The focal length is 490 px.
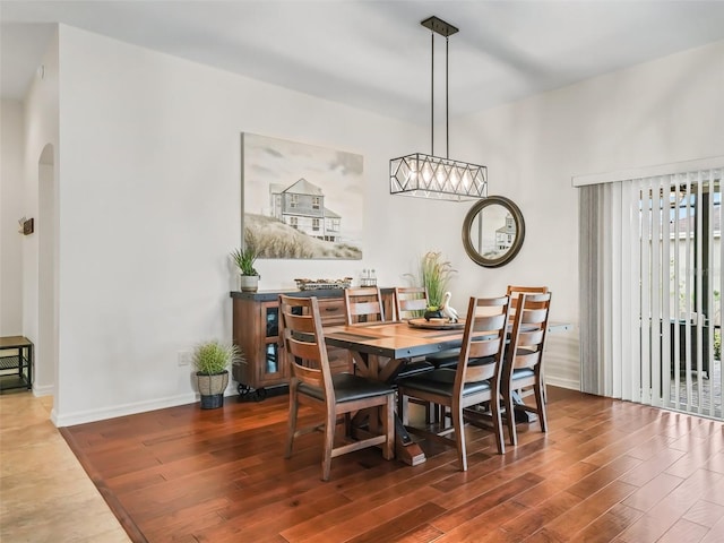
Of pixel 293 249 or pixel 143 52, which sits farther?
pixel 293 249

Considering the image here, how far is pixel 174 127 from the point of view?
4109 mm

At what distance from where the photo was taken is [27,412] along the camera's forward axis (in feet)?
12.8

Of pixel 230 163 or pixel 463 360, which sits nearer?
pixel 463 360

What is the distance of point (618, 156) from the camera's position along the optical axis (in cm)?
441

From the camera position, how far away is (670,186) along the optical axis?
13.4 feet

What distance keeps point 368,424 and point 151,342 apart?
1.90 m

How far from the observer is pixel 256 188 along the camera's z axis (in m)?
4.56

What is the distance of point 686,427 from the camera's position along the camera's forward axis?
356 centimetres

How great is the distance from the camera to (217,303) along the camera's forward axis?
4.36m

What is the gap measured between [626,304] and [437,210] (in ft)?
8.14

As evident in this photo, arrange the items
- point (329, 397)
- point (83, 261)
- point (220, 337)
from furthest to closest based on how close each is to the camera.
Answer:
point (220, 337) → point (83, 261) → point (329, 397)

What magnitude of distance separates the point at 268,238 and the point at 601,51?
10.6 feet

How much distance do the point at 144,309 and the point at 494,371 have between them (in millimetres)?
2728

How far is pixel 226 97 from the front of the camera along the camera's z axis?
441cm

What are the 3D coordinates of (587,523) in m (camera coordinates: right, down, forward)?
(1.00, 1.12, 2.20)

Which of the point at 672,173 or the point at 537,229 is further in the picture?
the point at 537,229

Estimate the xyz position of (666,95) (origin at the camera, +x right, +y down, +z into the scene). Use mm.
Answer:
(2537, -1464, 4113)

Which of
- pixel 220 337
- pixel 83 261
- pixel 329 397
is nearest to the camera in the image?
pixel 329 397

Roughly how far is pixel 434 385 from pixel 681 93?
10.6 feet

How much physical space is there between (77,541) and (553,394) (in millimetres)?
3803

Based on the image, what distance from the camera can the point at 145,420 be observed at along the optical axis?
370 centimetres

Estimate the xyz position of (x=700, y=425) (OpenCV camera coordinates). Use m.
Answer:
(2.46, 1.12, 3.59)
